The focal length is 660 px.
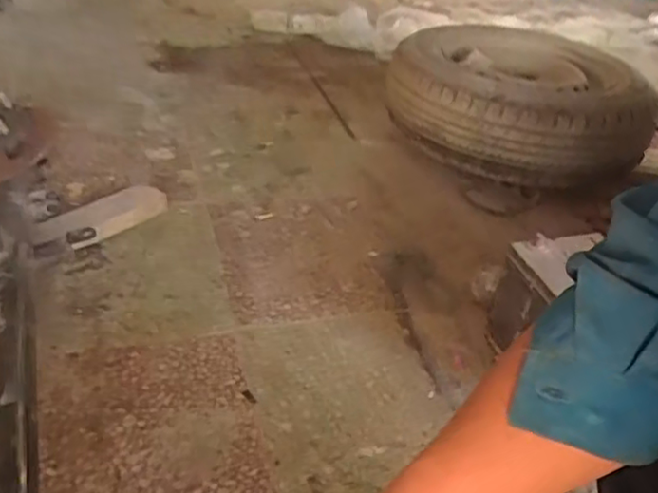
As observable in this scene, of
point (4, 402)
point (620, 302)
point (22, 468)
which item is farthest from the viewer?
point (4, 402)

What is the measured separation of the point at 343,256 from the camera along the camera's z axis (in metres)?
1.193

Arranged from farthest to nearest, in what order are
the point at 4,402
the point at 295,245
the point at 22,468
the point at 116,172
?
the point at 116,172
the point at 295,245
the point at 4,402
the point at 22,468

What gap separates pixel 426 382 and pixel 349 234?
396 mm

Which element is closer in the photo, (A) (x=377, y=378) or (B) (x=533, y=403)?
(B) (x=533, y=403)

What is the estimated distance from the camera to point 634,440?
0.341 meters

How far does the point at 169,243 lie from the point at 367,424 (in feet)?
1.824

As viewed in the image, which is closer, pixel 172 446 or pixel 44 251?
pixel 172 446

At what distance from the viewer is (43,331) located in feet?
3.296

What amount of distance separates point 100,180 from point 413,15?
1487 millimetres

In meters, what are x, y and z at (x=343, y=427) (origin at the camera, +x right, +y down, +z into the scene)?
(0.019, 0.243, 0.876)

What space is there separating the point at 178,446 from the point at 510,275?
502 millimetres

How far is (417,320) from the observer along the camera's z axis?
41.75 inches

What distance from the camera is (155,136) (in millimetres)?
1635

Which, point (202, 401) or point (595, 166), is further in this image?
point (595, 166)

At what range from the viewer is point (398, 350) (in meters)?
1.012

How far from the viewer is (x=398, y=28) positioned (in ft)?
7.759

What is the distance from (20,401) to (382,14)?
72.41 inches

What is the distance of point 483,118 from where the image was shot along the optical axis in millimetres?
1266

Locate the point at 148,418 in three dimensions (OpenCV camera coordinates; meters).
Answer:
(-0.237, 0.227, 0.883)

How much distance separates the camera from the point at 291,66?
204.6 centimetres

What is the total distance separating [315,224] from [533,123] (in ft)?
1.516

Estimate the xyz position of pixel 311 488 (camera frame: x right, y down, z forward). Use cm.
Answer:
(-2.1, 29.4, 79.4)
